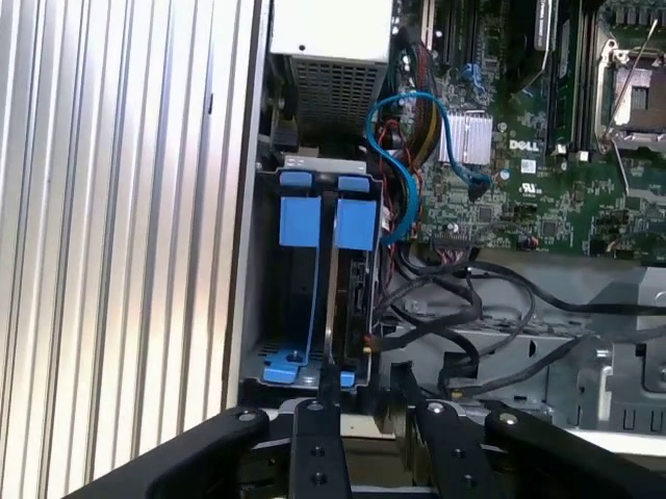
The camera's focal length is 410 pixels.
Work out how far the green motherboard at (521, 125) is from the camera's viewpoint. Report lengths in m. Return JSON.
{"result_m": 0.360}
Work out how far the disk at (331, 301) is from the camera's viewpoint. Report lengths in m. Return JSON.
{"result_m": 0.226}
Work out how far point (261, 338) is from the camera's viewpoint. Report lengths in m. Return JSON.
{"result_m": 0.288}
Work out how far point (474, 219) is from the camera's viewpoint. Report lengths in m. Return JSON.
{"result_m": 0.359}
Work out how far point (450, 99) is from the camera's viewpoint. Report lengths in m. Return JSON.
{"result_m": 0.357}
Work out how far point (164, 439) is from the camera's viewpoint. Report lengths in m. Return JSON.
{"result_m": 0.362}
